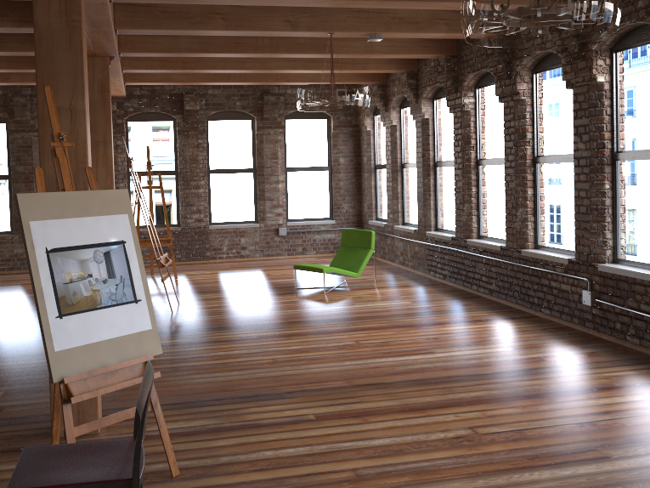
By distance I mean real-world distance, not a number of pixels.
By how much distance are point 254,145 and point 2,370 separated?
8439 millimetres

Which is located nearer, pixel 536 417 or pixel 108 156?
pixel 536 417

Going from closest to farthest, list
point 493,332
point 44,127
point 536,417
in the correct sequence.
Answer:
point 44,127
point 536,417
point 493,332

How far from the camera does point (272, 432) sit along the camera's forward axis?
4.81 metres

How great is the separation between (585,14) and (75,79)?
3004 mm

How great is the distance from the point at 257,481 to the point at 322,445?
609 millimetres

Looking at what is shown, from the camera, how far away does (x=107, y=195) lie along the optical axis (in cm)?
416

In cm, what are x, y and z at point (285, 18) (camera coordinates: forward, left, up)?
(782, 42, 238)

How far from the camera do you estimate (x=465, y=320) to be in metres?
8.16

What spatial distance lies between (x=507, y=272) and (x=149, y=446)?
5473mm

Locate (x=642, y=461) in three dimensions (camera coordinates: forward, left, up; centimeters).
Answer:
(420, -174, -118)

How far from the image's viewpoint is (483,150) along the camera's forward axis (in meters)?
9.79

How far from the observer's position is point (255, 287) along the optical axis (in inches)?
427

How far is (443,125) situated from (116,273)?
25.4ft

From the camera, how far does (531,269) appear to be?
8392 mm

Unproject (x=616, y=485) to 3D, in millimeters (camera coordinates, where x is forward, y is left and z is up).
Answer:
(3907, -1479, -1219)

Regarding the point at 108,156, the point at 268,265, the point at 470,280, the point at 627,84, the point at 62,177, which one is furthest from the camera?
the point at 268,265

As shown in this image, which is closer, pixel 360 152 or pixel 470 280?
pixel 470 280

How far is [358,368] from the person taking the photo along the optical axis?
6286mm

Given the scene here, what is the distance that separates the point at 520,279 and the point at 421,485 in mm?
5078

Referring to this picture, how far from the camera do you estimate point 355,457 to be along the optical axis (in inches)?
171

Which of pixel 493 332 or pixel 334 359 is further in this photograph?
pixel 493 332

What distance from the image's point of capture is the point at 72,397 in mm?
3677
